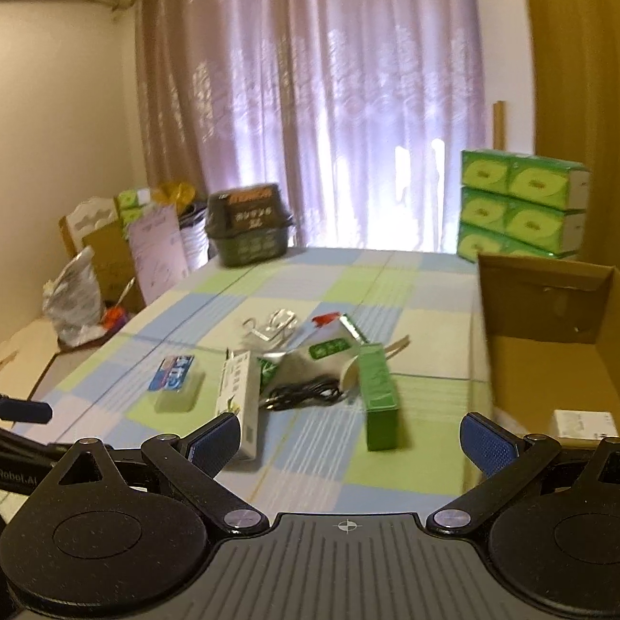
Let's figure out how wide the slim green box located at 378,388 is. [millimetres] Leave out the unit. 33
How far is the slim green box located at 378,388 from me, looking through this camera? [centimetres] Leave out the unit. 33.8
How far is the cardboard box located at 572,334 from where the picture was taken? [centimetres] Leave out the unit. 45.1
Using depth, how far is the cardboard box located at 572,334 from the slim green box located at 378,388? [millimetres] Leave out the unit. 325
